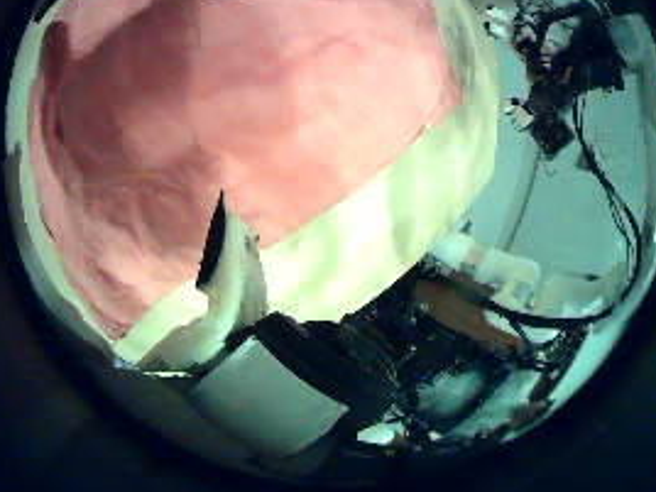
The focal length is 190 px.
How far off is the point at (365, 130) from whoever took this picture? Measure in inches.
6.0 inches
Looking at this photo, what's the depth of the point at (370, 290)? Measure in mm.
383 millimeters
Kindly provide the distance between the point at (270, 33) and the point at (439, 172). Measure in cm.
33.8 centimeters
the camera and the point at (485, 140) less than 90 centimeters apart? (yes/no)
yes
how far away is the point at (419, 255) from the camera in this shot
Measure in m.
0.425 meters
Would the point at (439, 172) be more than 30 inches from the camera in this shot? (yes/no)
no
